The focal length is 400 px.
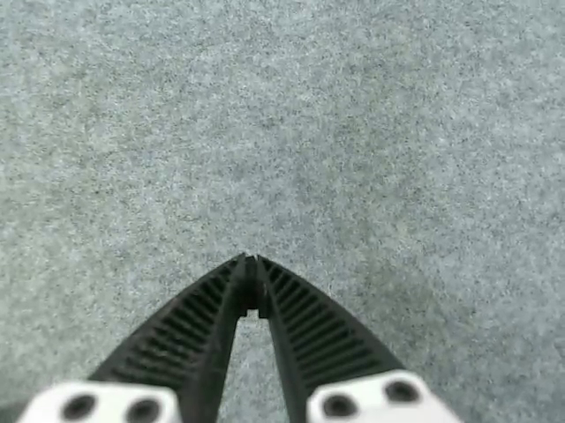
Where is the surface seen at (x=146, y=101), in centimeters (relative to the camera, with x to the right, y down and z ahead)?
(-6.8, -5.4, 21.0)

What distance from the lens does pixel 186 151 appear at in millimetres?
204

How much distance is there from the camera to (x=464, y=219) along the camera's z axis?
197 mm

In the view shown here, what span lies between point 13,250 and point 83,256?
33 millimetres

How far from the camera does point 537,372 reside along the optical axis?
181 mm

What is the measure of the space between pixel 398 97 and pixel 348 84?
1.07 inches

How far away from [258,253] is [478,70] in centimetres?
15.2

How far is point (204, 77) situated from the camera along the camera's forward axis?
21.4cm

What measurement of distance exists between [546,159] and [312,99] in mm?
122

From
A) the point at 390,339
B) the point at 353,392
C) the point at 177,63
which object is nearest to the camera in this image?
the point at 353,392

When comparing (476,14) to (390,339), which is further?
(476,14)

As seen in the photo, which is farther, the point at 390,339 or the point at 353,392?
the point at 390,339

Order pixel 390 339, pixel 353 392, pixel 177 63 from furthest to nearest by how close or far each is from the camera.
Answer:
pixel 177 63
pixel 390 339
pixel 353 392

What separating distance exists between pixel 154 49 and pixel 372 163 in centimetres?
13.2

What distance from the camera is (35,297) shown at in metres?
0.186

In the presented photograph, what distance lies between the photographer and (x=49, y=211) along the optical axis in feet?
0.645

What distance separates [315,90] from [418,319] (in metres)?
0.125

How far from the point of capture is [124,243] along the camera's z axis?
19.4cm

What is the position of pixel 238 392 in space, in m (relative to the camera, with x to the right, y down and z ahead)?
(-0.017, 0.083, 0.179)

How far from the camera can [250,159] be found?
20.3 centimetres

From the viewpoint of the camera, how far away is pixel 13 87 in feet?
0.692

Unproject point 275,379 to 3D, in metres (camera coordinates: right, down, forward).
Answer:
(-0.001, 0.078, 0.180)
